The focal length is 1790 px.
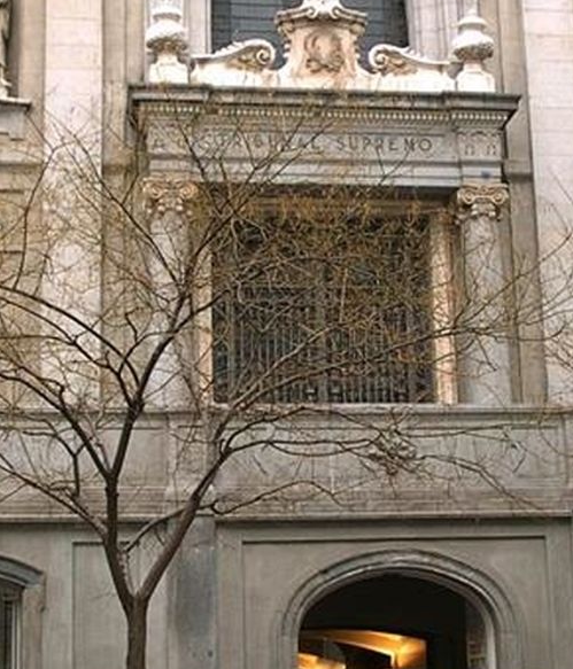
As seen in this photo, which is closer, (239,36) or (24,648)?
(24,648)

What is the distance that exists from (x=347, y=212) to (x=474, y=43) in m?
5.43

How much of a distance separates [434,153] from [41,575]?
8074 millimetres

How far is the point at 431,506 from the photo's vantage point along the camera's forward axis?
2369 cm

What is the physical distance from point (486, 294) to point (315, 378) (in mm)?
3256

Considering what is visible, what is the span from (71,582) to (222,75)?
7631 mm

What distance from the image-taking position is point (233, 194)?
68.1 feet

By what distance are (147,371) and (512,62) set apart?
10661 mm

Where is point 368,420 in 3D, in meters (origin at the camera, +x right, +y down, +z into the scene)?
(1.06, 1.11, 23.40)

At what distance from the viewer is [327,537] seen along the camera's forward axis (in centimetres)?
2360

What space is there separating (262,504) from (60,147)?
5.43 meters

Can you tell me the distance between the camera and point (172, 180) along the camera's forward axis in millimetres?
24101

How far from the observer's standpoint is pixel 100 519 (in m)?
22.8

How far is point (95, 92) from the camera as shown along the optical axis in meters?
25.8

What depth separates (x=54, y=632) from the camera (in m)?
23.0

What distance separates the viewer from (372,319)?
68.6 ft

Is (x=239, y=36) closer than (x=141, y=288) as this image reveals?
No

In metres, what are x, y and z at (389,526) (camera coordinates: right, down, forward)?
(1.36, 2.50, 23.73)

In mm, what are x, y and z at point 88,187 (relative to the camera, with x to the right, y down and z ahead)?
(-2482, -1848, 22505)

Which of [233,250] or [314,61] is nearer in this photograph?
[233,250]

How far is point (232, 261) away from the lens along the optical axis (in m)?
21.3
